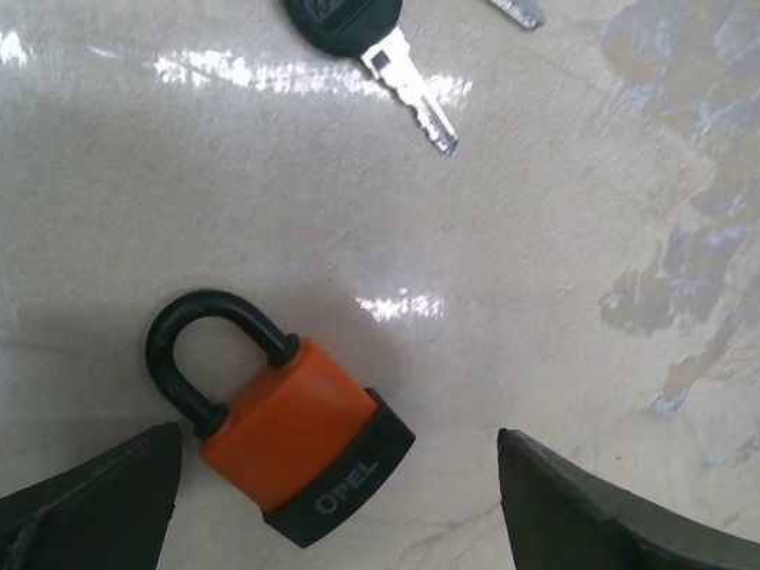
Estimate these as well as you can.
Q1. Which sideways nudge to the key seen at x=356, y=29 is the risky one with the shackle nearby, left or right from the camera's view?
A1. left

Q2. Imagine showing someone this image flipped left-to-right; which object would they see farther right, the key seen at x=356, y=29 or the shackle?
A2. the shackle

